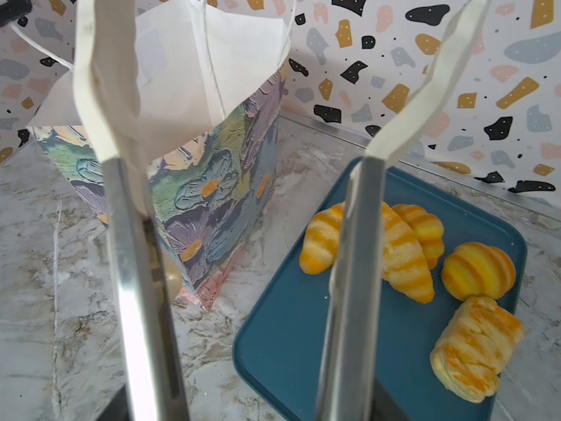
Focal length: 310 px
dark-blue tray (x, y): (293, 352)
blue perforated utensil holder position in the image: Not visible.
paper bag (x, y): (213, 189)
